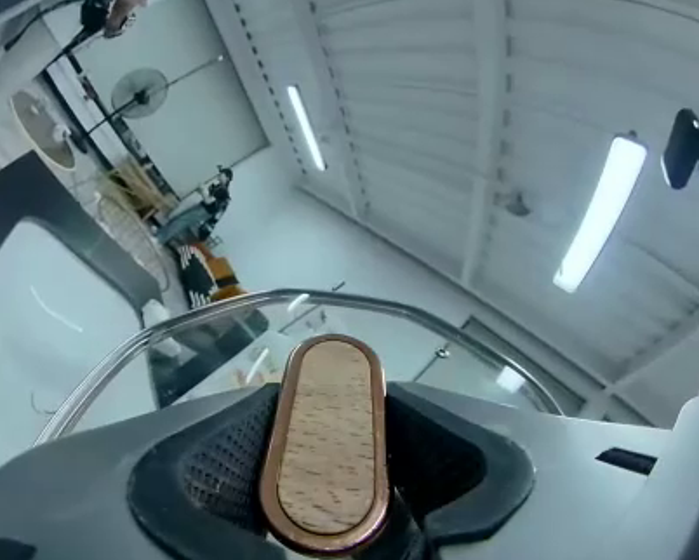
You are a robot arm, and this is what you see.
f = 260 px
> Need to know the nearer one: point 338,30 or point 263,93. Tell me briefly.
point 338,30
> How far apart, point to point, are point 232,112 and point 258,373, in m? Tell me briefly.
4.91 metres or so.
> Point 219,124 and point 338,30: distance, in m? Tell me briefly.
~2.75 metres
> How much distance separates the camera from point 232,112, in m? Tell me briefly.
Approximately 3.74 metres.
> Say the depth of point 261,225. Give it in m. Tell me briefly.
It's about 4.67 metres away.
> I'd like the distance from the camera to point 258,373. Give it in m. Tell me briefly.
Maybe 0.35 metres.
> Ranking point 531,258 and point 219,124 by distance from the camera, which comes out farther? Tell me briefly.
That's point 219,124.
